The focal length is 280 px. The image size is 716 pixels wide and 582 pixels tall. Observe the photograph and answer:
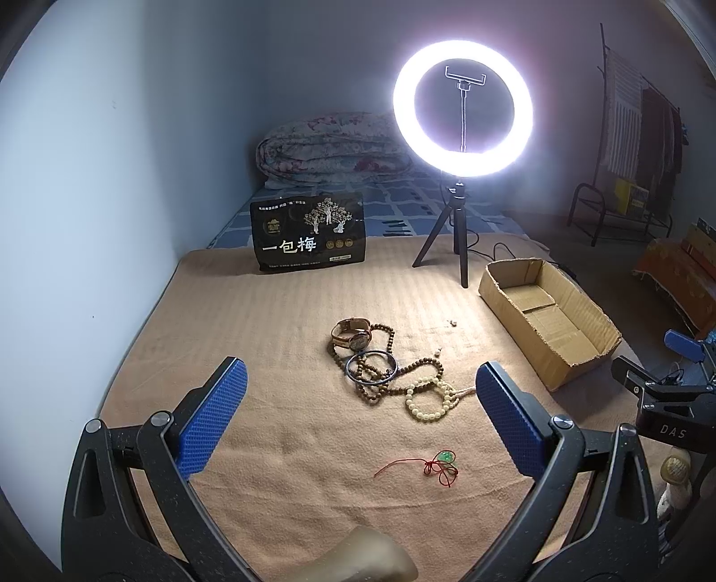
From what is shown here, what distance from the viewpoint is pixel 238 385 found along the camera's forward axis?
9.9 centimetres

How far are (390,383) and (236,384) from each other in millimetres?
284

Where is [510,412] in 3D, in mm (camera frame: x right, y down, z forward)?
(51, 44, 76)

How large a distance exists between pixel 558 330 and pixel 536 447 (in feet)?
1.500

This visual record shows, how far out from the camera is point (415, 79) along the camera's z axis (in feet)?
1.192

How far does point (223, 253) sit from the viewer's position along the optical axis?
2.090 ft

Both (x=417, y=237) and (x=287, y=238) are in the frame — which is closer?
(x=287, y=238)

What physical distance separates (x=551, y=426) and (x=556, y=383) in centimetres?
32.6

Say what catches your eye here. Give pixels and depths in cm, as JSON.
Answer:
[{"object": "folded quilt", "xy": [330, 147], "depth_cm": 108.9}, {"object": "black snack bag", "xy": [311, 233], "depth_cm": 55.5}, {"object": "watch", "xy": [353, 336], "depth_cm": 39.4}, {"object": "tripod", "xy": [459, 197], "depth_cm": 48.9}, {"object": "green pendant", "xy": [441, 463], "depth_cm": 24.9}, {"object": "tan blanket", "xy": [277, 314], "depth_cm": 46.6}]

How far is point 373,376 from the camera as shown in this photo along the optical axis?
1.174 ft

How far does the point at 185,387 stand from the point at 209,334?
0.114 metres

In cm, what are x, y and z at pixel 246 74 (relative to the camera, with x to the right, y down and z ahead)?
(-50.2, -93.3, 89.5)

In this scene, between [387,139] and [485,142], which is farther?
[387,139]

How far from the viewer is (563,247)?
134.4 cm

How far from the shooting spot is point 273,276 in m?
0.565

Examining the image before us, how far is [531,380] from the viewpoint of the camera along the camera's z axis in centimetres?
32.8

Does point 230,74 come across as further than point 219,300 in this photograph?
Yes

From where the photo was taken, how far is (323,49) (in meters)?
1.109
